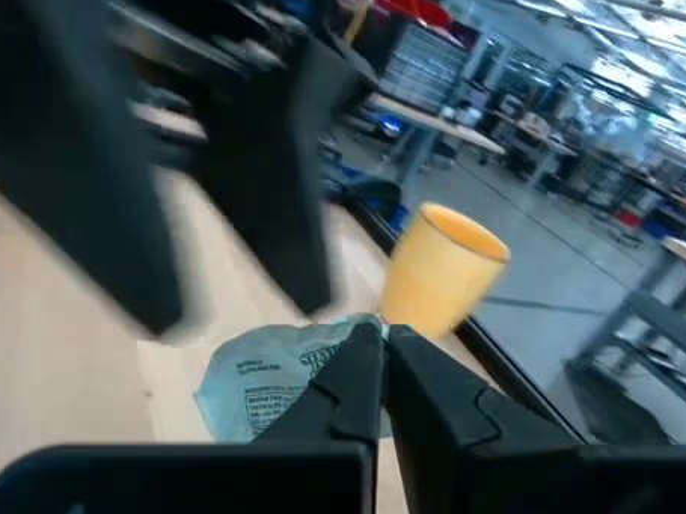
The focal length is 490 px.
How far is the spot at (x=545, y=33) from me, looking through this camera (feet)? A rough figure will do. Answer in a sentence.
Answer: I'd say 15 ft.
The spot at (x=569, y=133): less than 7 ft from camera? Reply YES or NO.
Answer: NO
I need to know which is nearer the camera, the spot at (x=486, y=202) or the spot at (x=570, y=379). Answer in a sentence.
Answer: It looks like the spot at (x=570, y=379) is nearer.
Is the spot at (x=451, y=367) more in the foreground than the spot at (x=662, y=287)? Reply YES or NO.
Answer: YES
